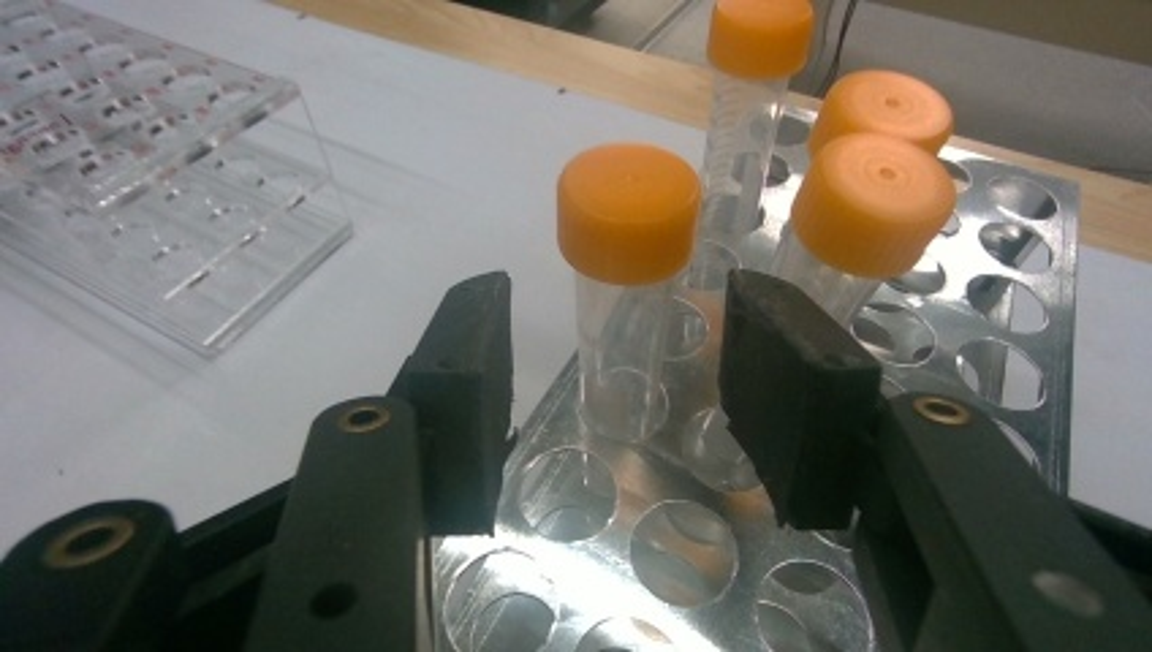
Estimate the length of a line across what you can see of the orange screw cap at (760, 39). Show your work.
True size ≈ 2.0 cm
Edge pixels: (710, 39), (808, 39)
Apparent size = 808 - 710 = 98 px
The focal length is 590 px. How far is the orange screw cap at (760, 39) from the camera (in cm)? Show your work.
Depth = focal length · true size / apparent size = 590 · 2.0 / 98 = 12.0 cm
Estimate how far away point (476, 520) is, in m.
0.080
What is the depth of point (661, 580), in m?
0.103
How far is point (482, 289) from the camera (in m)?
0.099
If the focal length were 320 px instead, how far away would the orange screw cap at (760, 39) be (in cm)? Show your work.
Depth = focal length · true size / apparent size = 320 · 2.0 / 98 = 6.5 cm
